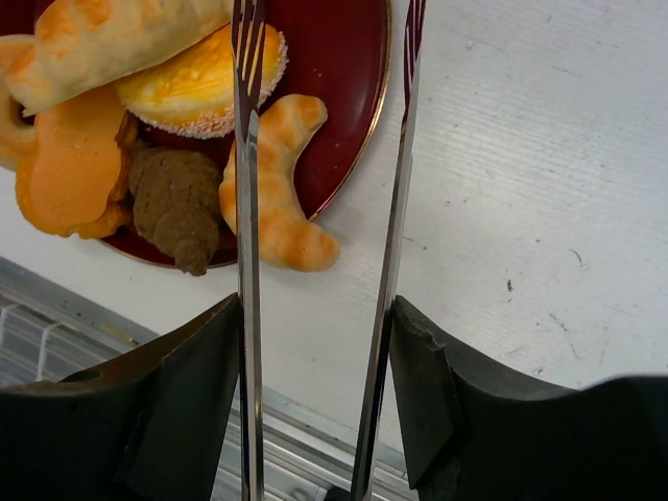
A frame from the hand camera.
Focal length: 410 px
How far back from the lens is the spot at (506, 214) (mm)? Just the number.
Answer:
269
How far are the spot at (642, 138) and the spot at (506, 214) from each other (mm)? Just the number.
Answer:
88
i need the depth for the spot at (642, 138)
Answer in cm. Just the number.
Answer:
24.4
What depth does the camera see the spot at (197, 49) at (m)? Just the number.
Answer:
0.237
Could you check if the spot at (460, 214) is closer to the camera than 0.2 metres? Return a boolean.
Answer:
False
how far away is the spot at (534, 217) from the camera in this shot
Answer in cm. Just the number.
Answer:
26.6
